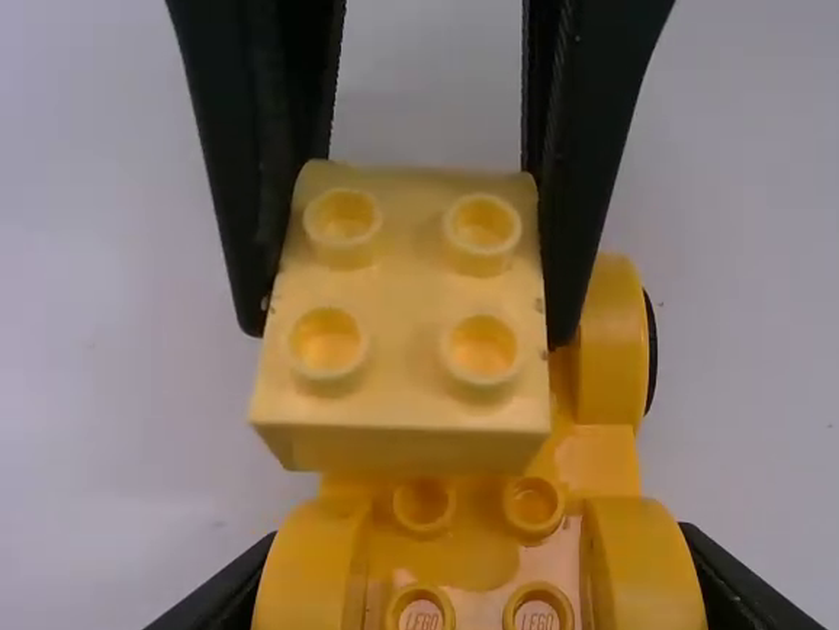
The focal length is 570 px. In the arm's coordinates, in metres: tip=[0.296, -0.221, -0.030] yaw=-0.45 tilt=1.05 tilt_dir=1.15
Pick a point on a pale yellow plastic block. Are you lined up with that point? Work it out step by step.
Pale yellow plastic block: pixel (412, 289)
Spot straight below the gripper: (479, 559)
Offset right in the image ~ -0.005 m
Offset up in the image ~ 0.020 m
Image right, in the arm's axes = (cos(yaw), sin(yaw)) = (cos(-0.45), sin(-0.45)) = (0.900, -0.435)
Image up, in the arm's axes = (-sin(yaw), cos(yaw)) = (0.435, 0.900)
Move = offset right * image right + offset up * image up = -0.005 * (0.900, -0.435) + 0.020 * (0.435, 0.900) = (0.004, 0.020) m
Goal = tip + move = (0.296, -0.221) + (0.004, 0.020) = (0.300, -0.201) m
Length of the move = sqrt(0.004**2 + 0.020**2) = 0.02040 m
Lined up (within 0.02 m)? 0.02040 >= 0.02, so no
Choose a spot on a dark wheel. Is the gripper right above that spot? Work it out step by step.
Dark wheel: pixel (652, 354)
Spot straight below the gripper: (479, 559)
Offset right in the image ~ 0.032 m
Offset up in the image ~ 0.032 m
Image right, in the arm's axes = (cos(yaw), sin(yaw)) = (cos(-0.45), sin(-0.45)) = (0.900, -0.435)
Image up, in the arm's axes = (-sin(yaw), cos(yaw)) = (0.435, 0.900)
Move = offset right * image right + offset up * image up = 0.032 * (0.900, -0.435) + 0.032 * (0.435, 0.900) = (0.043, 0.015) m
Goal = tip + move = (0.296, -0.221) + (0.043, 0.015) = (0.339, -0.206) m
Length of the move = sqrt(0.043**2 + 0.015**2) = 0.046 m
Lined up (within 0.02 m)? 0.046 >= 0.02, so no
